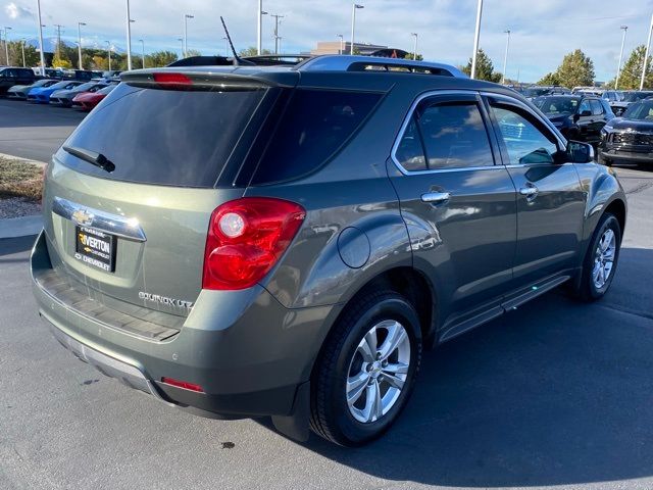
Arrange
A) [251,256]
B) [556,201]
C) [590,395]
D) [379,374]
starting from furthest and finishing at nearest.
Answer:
[556,201] > [590,395] > [379,374] > [251,256]

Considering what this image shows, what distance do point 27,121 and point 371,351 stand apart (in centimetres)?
2490

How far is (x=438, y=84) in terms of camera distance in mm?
3613

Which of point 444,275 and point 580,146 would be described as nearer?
point 444,275

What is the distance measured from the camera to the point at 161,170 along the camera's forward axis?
2771 mm

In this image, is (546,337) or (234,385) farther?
(546,337)

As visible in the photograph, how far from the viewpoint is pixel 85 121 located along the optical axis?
3.47 meters

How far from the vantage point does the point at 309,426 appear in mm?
2965

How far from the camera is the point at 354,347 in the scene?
296 cm

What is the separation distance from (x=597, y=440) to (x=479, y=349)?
1220 mm

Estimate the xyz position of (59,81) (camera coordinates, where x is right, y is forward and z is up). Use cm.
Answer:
(-1620, 3759, 994)

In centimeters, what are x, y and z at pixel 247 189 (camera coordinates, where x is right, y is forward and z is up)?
(-33, 257, 23)

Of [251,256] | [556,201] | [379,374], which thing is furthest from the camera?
[556,201]

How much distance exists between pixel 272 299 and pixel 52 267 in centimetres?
152

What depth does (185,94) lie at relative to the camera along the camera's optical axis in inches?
116

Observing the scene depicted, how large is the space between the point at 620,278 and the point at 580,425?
3.28 m

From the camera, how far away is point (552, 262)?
15.3 feet

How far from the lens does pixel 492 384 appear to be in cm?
391

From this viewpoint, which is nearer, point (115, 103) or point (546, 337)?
point (115, 103)

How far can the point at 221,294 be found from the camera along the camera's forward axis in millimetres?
2520

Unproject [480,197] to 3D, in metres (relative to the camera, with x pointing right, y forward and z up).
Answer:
(0.92, 3.70, 0.28)

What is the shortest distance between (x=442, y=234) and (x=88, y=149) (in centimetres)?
193

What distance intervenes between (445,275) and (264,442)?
1.34 m
